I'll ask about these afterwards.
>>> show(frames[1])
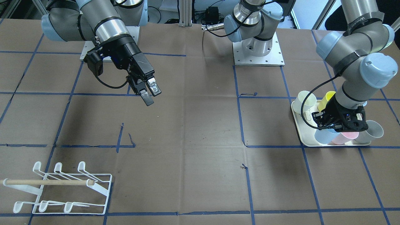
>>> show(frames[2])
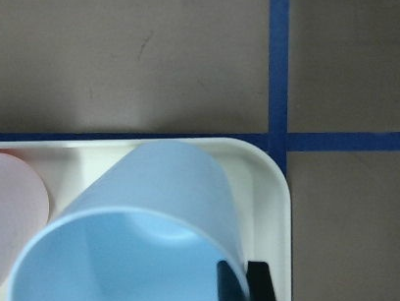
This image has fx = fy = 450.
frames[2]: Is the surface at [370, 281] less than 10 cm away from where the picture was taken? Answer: No.
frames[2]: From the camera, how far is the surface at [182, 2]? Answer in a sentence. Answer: Looking through the camera, the surface at [182, 2] is about 23 cm away.
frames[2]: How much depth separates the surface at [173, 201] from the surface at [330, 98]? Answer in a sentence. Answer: The surface at [330, 98] is farther from the camera than the surface at [173, 201] by 8 cm.
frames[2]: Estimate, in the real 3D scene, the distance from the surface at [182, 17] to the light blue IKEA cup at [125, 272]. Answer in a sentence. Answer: The light blue IKEA cup at [125, 272] lies at a distance from the surface at [182, 17] of about 13 cm.
